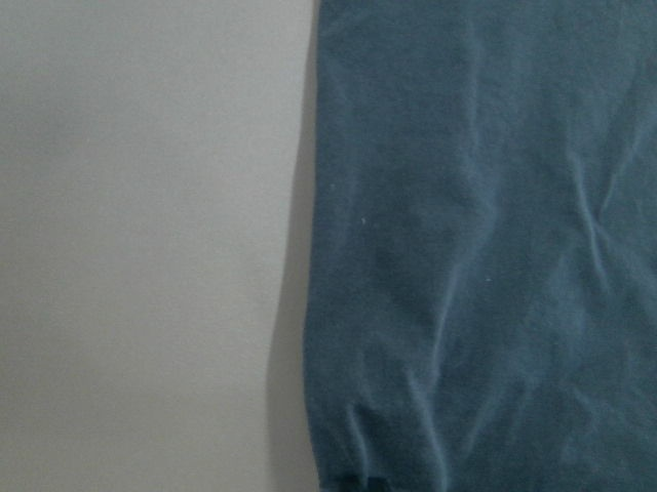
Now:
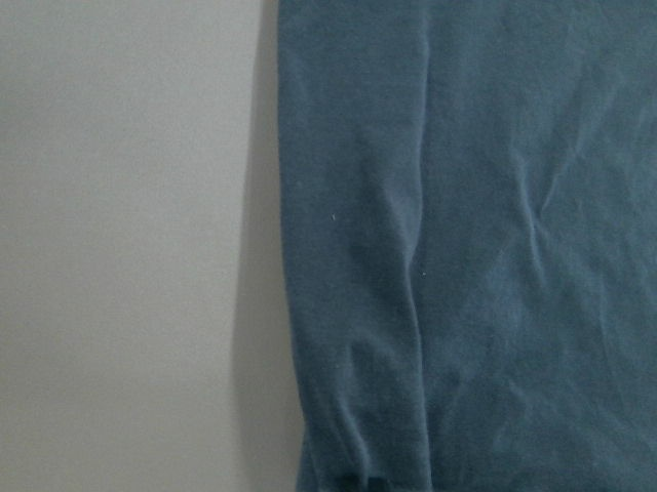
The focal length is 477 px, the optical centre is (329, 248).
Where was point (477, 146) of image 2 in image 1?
[533, 148]
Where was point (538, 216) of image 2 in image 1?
[597, 219]
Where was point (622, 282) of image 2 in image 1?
out of view
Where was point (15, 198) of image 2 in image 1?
[83, 214]
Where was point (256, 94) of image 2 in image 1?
[311, 103]
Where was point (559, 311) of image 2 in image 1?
[623, 316]
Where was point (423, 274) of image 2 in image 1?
[484, 281]
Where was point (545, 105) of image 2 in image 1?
[600, 103]
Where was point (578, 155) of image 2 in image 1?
[635, 154]
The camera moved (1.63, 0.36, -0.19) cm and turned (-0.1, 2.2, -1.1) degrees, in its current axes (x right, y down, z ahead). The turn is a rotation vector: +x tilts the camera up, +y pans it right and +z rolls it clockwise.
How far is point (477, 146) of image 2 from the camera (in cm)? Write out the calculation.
Same point in image 1: (533, 148)
Lens distortion: small
Without the rotation = (533, 148) rotated by (0.1, -2.2, 1.1) degrees = (514, 152)
Shift in x = 514 - 477 = 37 px
Pixels from centre = 514 - 329 = 185 px
Depth = (focal length * move right - pixels from centre * move ahead) / shift = (477 * 1.63 - 185 * (-0.19)) / 37 = (777.51 - (-35.15)) / 37 = 812.66 / 37 = 22.0 cm
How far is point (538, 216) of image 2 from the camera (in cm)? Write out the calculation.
Same point in image 1: (597, 219)
Lens distortion: small
Without the rotation = (597, 219) rotated by (0.1, -2.2, 1.1) degrees = (574, 224)
Shift in x = 574 - 538 = 36 px
Pixels from centre = 574 - 329 = 245 px
Depth = (focal length * move right - pixels from centre * move ahead) / shift = (477 * 1.63 - 245 * (-0.19)) / 36 = (777.51 - (-46.55)) / 36 = 824.06 / 36 = 22.9 cm
